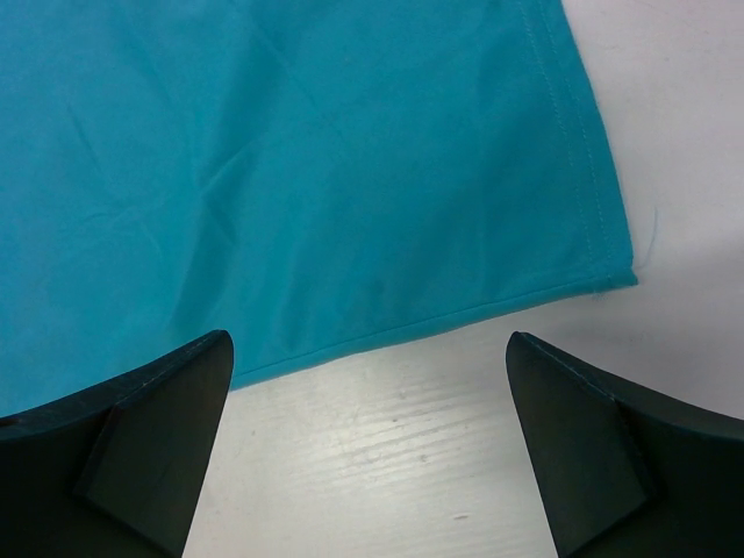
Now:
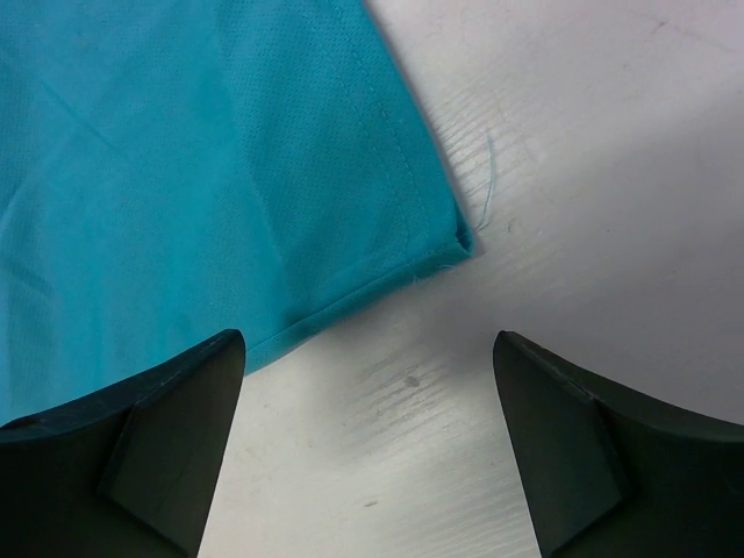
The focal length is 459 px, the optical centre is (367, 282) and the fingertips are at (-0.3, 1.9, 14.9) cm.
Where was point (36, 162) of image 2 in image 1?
[265, 132]
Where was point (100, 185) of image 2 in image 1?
[318, 165]
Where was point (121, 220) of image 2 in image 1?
[328, 197]
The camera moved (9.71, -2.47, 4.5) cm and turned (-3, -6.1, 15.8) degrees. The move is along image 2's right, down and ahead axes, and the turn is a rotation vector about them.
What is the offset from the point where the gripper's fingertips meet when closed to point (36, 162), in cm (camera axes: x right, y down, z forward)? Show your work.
Same point in image 1: (265, 132)
Lens distortion: small
Without the rotation = (265, 132) rotated by (3, 6.1, -15.8) degrees = (274, 136)
Disparity in x = 274 - 36 = 238 px
Pixels from centre = 274 - 367 = -93 px
Depth = (focal length × move right - pixels from centre × move ahead) / disparity = (459 × 9.71 - (-93) × 4.5) / 238 = (4456.89 - (-418.5)) / 238 = 4875.39 / 238 = 20.5 cm
Right of the camera ≈ -15.0 cm
Down from the camera ≈ -5.5 cm
Offset = (right, down, depth) - fingertips = (-15.0, -5.5, 20.5) - (-0.3, 1.9, 14.9) = (-14.7, -7.4, 5.6) cm
Between the fingers? no
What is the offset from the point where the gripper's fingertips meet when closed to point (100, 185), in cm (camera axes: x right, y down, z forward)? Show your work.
Same point in image 1: (318, 165)
Lens distortion: small
Without the rotation = (318, 165) rotated by (3, 6.1, -15.8) degrees = (333, 152)
Disparity in x = 333 - 100 = 233 px
Pixels from centre = 333 - 367 = -34 px
Depth = (focal length × move right - pixels from centre × move ahead) / disparity = (459 × 9.71 - (-34) × 4.5) / 233 = (4456.89 - (-153)) / 233 = 4609.89 / 233 = 19.8 cm
Right of the camera ≈ -11.7 cm
Down from the camera ≈ -4.3 cm
Offset = (right, down, depth) - fingertips = (-11.7, -4.3, 19.8) - (-0.3, 1.9, 14.9) = (-11.4, -6.2, 4.9) cm
Between the fingers? no
